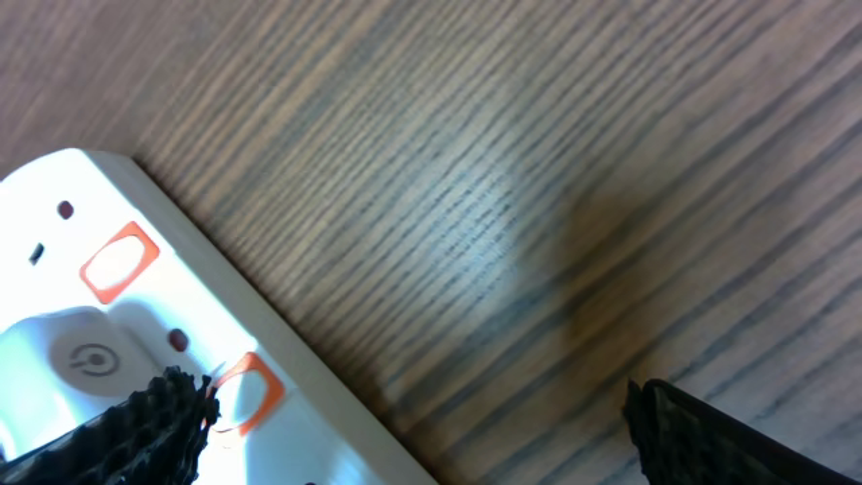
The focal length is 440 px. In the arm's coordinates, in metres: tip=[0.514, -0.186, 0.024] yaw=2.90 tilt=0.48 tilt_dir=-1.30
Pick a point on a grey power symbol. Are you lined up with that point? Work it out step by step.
Grey power symbol: at (94, 357)
Spot straight below the gripper: (452, 362)
Gap right in the picture ~ -0.074 m
Gap up in the picture ~ 0.008 m
Picture right, in the arm's axes = (cos(yaw), sin(yaw)) = (cos(2.90), sin(2.90)) = (-0.971, 0.239)
Picture up, in the arm's axes = (-sin(yaw), cos(yaw)) = (-0.239, -0.971)
Move = gap right * picture right + gap up * picture up = -0.074 * (-0.971, 0.239) + 0.008 * (-0.239, -0.971) = (0.070, -0.025) m
Goal = tip + move = (0.514, -0.186) + (0.070, -0.025) = (0.584, -0.211) m
Length of the move = sqrt(0.070**2 + (-0.025)**2) = 0.074 m
Lined up (within 0.02 m)? 0.074 >= 0.02, so no
